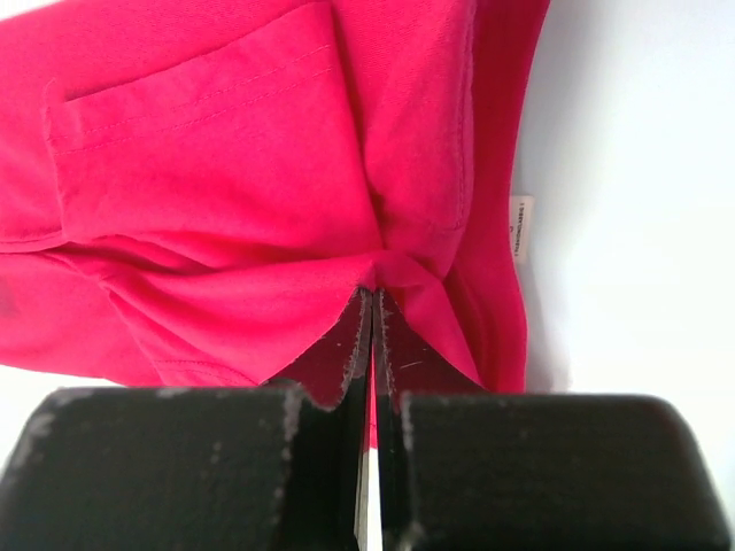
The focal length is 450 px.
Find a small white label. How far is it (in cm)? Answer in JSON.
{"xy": [521, 203], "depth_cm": 15.3}
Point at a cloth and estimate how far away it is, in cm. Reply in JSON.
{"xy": [221, 165], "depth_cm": 17.7}
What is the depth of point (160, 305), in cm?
21.7
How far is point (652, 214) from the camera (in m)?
0.14
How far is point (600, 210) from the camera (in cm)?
14.4
